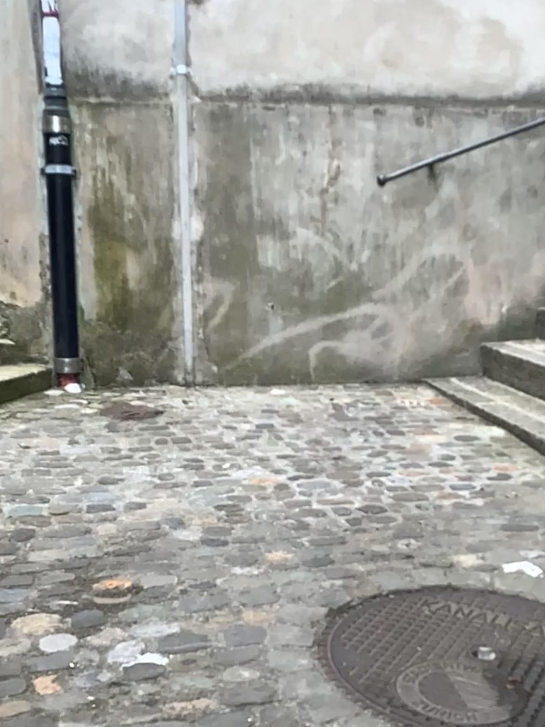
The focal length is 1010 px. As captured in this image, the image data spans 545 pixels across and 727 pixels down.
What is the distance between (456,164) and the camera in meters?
4.87

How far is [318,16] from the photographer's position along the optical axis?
15.6 ft

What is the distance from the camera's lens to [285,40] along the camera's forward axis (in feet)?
15.5

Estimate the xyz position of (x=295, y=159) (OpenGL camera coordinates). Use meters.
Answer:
(0.11, 0.95, -4.75)

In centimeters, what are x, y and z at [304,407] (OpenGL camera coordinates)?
(14, -19, -431)

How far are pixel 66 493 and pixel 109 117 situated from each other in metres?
2.08

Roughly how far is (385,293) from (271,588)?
259cm

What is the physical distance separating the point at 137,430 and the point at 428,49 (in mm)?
2352

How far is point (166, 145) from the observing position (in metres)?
4.64

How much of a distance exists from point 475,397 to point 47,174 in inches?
84.0

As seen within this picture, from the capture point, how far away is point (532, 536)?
2884mm

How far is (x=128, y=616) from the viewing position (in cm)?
235

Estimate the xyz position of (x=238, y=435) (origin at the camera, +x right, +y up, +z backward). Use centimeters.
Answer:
(-13, -28, -384)

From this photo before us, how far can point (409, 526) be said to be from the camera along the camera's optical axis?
2.94m

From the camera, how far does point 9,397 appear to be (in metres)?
4.20

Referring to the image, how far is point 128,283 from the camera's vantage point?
4.63 metres
